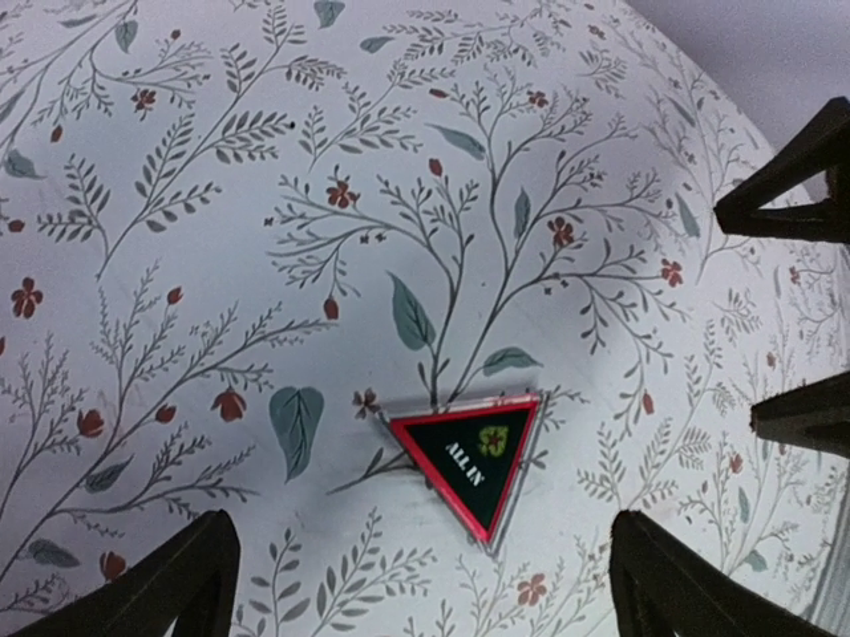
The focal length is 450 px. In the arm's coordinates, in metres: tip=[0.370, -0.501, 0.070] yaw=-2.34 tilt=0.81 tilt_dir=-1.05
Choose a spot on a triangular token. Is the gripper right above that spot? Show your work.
Triangular token: pixel (470, 450)
Where the gripper would land: (374, 512)
Gap right in the picture ≈ 0.036 m
Gap up in the picture ≈ 0.023 m
Picture right, in the arm's axes = (cos(yaw), sin(yaw)) = (cos(-2.34), sin(-2.34)) = (-0.696, -0.718)
Picture up, in the arm's axes = (-sin(yaw), cos(yaw)) = (0.718, -0.696)
Move = gap right * picture right + gap up * picture up = 0.036 * (-0.696, -0.718) + 0.023 * (0.718, -0.696) = (-0.009, -0.042) m
Target = tip + move = (0.370, -0.501) + (-0.009, -0.042) = (0.361, -0.543) m
Length of the move = sqrt((-0.009)^2 + (-0.042)^2) = 0.043 m
Lined up (within 0.02 m)? 0.043 >= 0.02, so no
